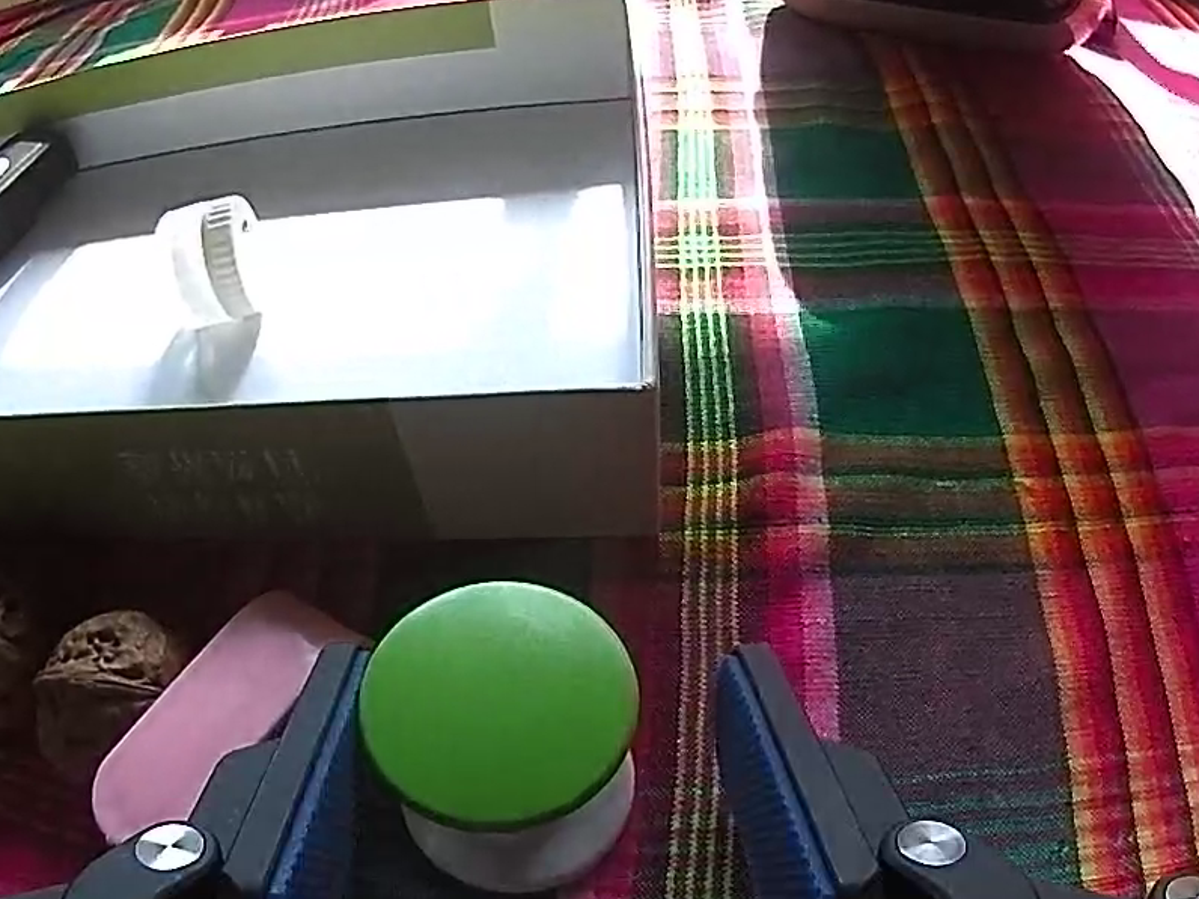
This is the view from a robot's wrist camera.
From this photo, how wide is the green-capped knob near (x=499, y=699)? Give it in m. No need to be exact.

0.03 m

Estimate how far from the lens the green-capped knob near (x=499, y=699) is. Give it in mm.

Maybe 107 mm.

